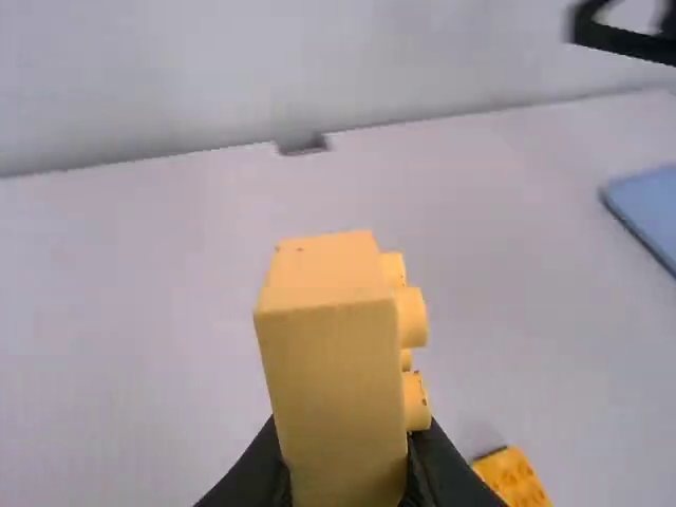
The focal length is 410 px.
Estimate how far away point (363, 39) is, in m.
0.47
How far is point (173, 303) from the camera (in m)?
0.35
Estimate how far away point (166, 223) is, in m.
0.40
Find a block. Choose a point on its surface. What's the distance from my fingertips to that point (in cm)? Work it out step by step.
Where the fingertips would meet: pixel (349, 407), depth ≈ 9.5 cm
Block: pixel (332, 319), depth ≈ 5.3 cm
Ahead = object depth - fingertip depth = 5.3 - 9.5 = -4.2 cm
Right of the fingertips ≈ -0.2 cm
Down from the fingertips ≈ -2.6 cm
Total distance = √(ahead² + right² + down²) = √((-4.2)² + (-0.2)² + (-2.6)²) = 4.9 cm
